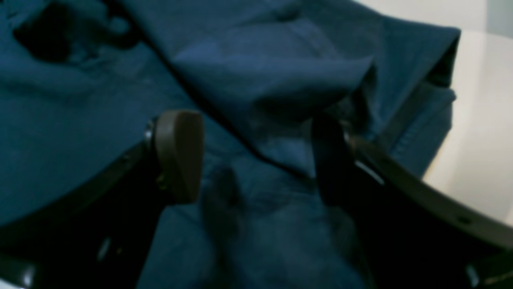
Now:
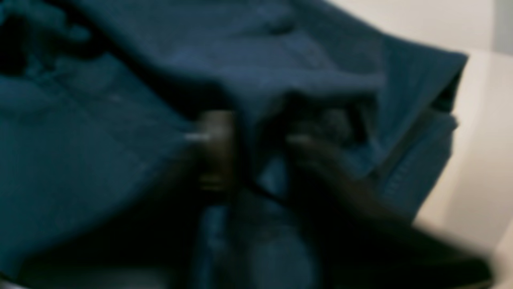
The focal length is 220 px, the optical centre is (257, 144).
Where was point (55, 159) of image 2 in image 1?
[96, 134]
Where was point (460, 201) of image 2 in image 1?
[465, 172]
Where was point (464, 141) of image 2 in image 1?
[464, 115]
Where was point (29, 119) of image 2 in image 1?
[75, 100]
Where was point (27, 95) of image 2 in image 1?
[74, 81]
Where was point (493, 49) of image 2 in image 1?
[487, 28]
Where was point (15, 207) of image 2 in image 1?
[61, 175]
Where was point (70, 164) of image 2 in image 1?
[108, 138]
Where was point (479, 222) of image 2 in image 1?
[486, 193]
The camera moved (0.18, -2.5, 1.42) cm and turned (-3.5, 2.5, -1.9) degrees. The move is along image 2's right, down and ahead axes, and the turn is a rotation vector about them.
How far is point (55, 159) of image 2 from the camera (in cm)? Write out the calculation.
Match in image 1: (96, 134)
Lens distortion: small
With the camera's turn undone = (96, 134) rotated by (3.5, -2.5, 1.9) degrees = (80, 114)
Parallax in y = 114 - 159 = -45 px
Pixels from centre = 114 - 144 = -30 px
Depth = (focal length * move down - pixels from centre * move ahead) / parallax = (220 * (-2.5) - (-30) * 1.42) / (-45) = (-550 - (-42.6)) / (-45) = -507.4 / (-45) = 11.3 cm
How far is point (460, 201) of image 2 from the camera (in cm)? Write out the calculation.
Match in image 1: (465, 172)
Lens distortion: small
With the camera's turn undone = (465, 172) rotated by (3.5, -2.5, 1.9) degrees = (445, 164)
Parallax in y = 164 - 201 = -37 px
Pixels from centre = 164 - 144 = 20 px
Depth = (focal length * move down - pixels from centre * move ahead) / parallax = (220 * (-2.5) - 20 * 1.42) / (-37) = (-550 - 28.4) / (-37) = -578.4 / (-37) = 15.6 cm
